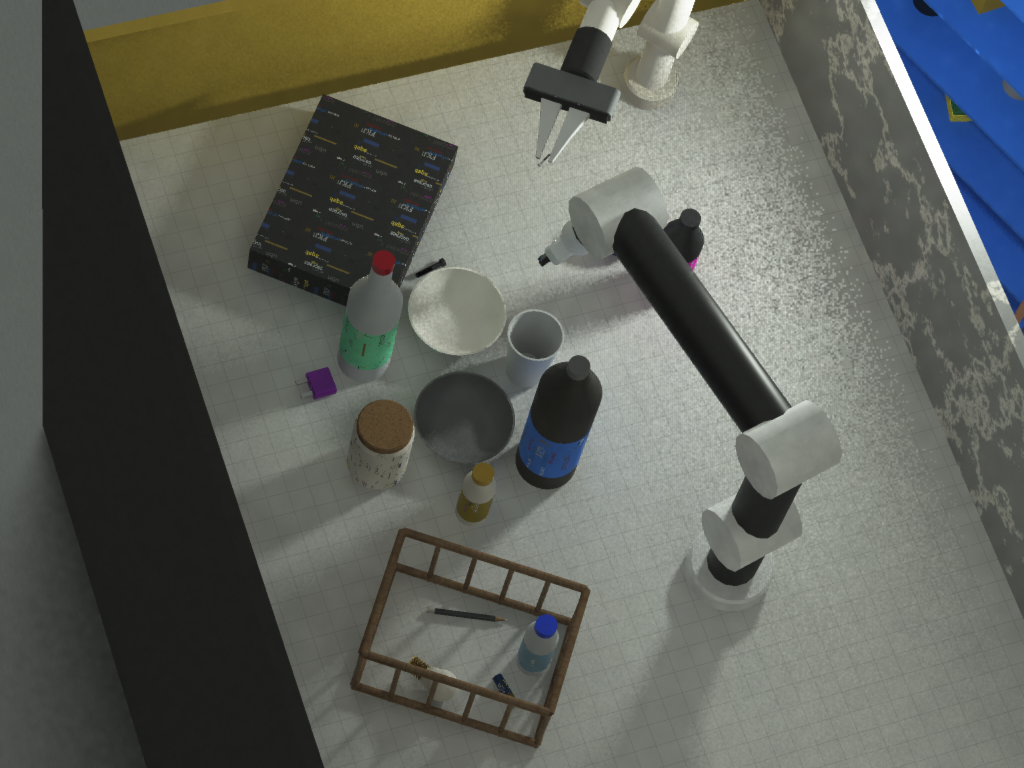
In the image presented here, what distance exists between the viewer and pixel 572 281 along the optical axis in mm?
4565

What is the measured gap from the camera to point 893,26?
17.737 ft

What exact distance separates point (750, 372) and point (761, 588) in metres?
0.420

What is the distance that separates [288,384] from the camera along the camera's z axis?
4430mm

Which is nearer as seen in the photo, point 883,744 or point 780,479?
point 780,479

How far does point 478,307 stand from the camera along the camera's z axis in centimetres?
451.7

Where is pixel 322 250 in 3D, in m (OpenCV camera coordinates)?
(-0.272, -0.192, 4.468)

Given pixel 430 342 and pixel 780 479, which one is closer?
pixel 780 479

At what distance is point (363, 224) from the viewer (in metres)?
4.495

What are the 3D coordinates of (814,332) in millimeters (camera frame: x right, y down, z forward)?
(445, -76, 4582)

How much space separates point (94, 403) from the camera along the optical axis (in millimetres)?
4662

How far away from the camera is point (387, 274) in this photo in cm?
420.5

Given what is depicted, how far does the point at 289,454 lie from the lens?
4.383 meters

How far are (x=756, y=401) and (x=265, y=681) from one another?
29.49 inches

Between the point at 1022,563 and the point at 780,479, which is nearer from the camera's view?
the point at 780,479

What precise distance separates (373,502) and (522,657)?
12.45 inches

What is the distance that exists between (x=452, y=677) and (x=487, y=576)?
0.251 meters
